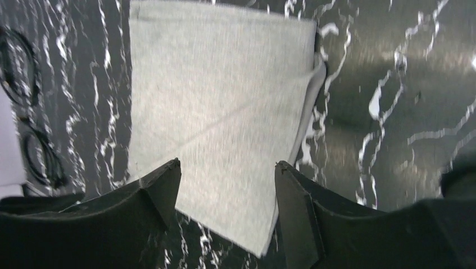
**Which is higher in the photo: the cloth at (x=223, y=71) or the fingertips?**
In the photo, the cloth at (x=223, y=71) appears higher than the fingertips.

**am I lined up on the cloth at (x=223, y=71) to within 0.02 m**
No.

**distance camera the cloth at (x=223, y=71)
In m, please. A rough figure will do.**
The distance from the camera to the cloth at (x=223, y=71) is 0.28 m.

